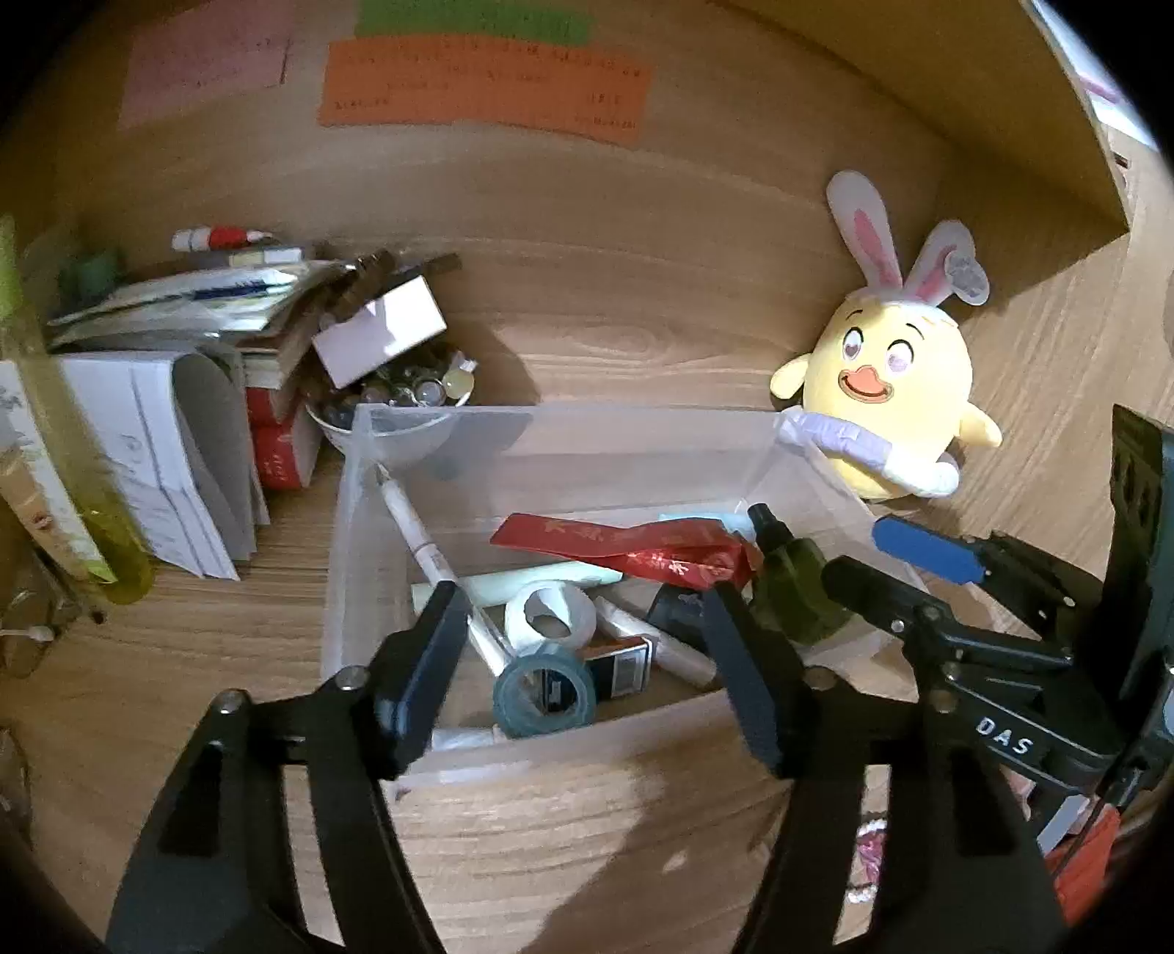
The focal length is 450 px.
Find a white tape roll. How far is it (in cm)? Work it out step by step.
Location: (544, 597)
Edge pixels: (504, 617), (595, 615)
Apparent size = sqrt((595 - 504)**2 + (617 - 615)**2) = 91 px
Real size ~ 4.0 cm
Distance = focal length * real size / apparent size = 450 * 4.0 / 91 = 19.8 cm
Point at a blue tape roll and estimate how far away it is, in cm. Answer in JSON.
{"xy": [519, 717], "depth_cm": 15.1}
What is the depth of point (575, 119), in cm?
22.3
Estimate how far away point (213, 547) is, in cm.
16.8
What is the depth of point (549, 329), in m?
0.32
